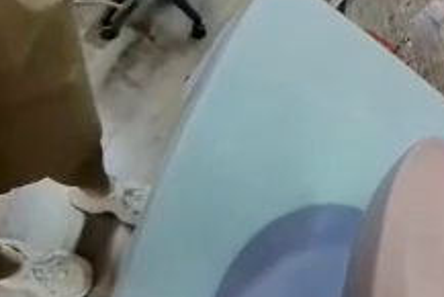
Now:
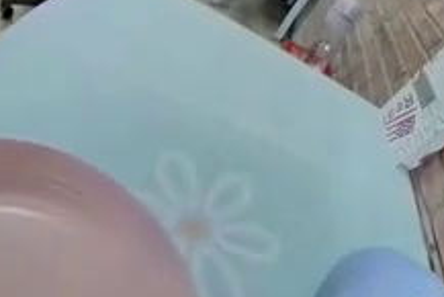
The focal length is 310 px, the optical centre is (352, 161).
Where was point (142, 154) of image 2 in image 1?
[370, 183]
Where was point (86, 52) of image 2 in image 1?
[302, 83]
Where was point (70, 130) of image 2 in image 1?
[322, 164]
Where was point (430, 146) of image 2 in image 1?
out of view
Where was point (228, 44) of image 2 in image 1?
[382, 67]
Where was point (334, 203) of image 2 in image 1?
out of view
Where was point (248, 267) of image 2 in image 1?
hidden
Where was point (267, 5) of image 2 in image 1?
out of view
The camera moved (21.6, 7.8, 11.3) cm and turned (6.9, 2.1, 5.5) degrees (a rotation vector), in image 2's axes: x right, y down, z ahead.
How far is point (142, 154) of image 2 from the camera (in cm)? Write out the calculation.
Match in image 1: (370, 183)
Lens distortion: too large to triangulate
Depth: about 26.8 cm
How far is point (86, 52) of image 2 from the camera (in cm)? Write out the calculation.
Match in image 1: (302, 83)
Lens distortion: too large to triangulate
Depth: about 28.0 cm
